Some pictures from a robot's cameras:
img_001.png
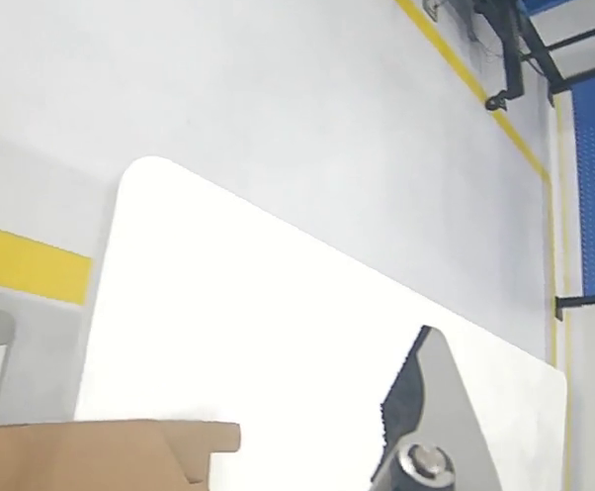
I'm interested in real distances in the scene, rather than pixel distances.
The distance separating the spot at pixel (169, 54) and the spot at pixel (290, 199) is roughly 0.51 m.
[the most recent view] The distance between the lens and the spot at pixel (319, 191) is 1.54 m.
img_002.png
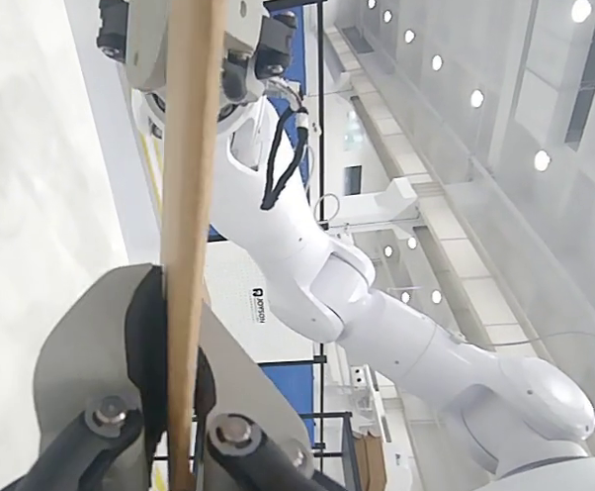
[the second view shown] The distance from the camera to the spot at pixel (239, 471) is 0.08 m.
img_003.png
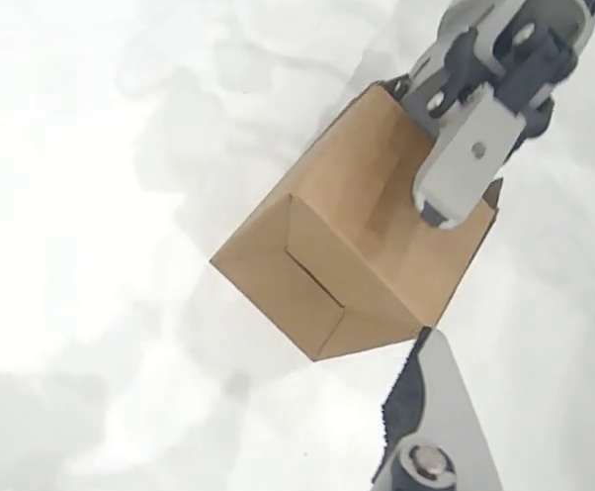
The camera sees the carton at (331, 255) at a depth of 0.20 m.
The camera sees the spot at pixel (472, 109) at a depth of 0.20 m.
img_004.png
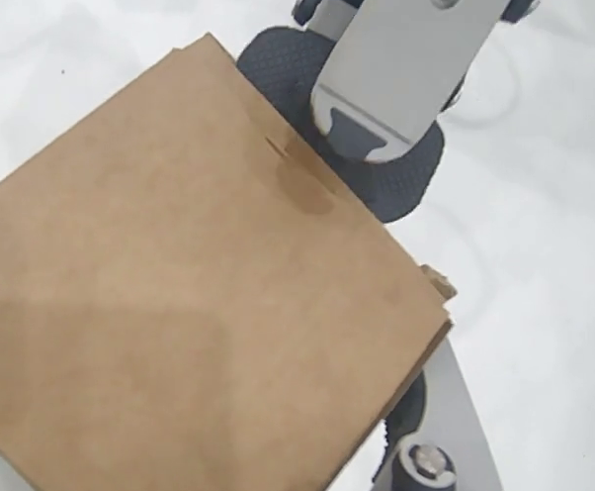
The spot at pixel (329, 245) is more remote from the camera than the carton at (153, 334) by 0.03 m.
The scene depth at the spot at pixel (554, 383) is 0.23 m.
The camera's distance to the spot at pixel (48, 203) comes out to 0.08 m.
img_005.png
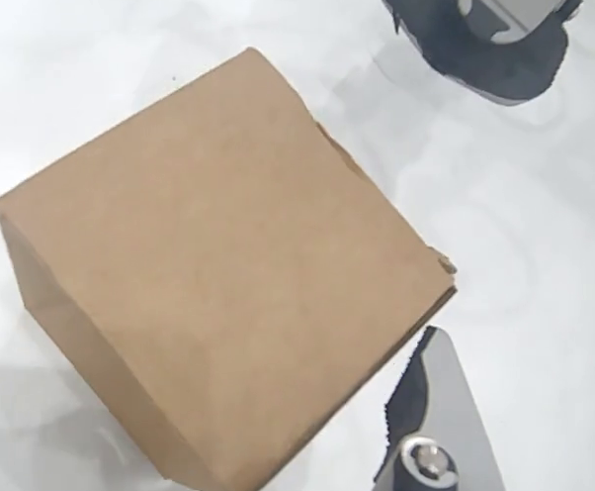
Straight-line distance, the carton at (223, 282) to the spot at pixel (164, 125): 0.04 m.
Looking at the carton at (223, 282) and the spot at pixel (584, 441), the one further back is the spot at pixel (584, 441).
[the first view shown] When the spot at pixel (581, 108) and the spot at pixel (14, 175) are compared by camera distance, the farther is the spot at pixel (581, 108).
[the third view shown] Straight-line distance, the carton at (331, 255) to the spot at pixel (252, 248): 0.04 m.
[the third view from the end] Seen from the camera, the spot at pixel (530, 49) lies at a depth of 0.20 m.
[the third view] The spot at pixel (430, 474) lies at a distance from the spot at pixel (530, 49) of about 0.17 m.
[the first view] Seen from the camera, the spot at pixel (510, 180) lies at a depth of 2.98 m.
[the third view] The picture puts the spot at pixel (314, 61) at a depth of 0.34 m.
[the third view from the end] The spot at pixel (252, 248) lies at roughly 0.23 m from the camera.
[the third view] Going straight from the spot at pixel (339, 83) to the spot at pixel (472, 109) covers 0.17 m.
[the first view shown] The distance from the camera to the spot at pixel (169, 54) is 1.14 m.
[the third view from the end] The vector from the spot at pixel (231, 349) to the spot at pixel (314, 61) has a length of 0.21 m.
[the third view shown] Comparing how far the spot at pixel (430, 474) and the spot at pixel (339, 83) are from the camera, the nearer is the spot at pixel (430, 474).
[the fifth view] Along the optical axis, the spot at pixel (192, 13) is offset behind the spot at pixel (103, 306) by 0.15 m.
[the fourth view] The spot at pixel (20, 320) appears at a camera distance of 0.07 m.
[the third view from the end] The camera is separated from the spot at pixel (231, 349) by 0.24 m.
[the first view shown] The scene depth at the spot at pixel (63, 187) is 0.87 m.
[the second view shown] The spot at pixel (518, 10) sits 5.58 m from the camera.
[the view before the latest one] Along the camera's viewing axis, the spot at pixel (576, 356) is 0.24 m out.
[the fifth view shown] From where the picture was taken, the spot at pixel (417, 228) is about 0.24 m away.
